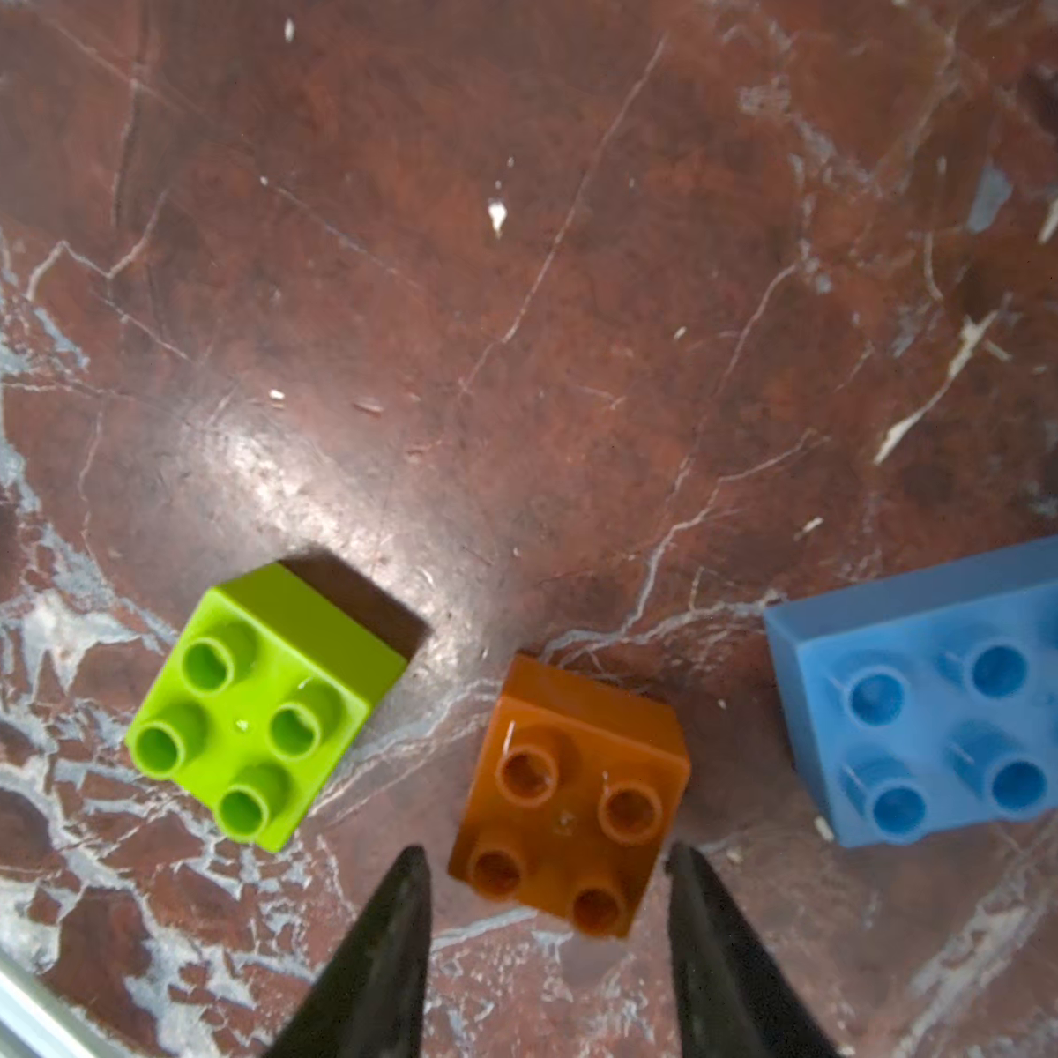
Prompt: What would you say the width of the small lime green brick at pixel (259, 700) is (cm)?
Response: Just about 3.0 cm.

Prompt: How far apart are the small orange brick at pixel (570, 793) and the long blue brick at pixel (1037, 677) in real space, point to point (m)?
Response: About 0.069 m, straight-line.

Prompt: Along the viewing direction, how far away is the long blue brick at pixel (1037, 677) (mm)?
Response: 84 mm, roughly.

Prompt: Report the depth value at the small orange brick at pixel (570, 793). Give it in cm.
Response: The small orange brick at pixel (570, 793) sits about 9.2 cm away.

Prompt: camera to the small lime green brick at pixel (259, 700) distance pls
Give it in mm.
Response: 96 mm from the camera.

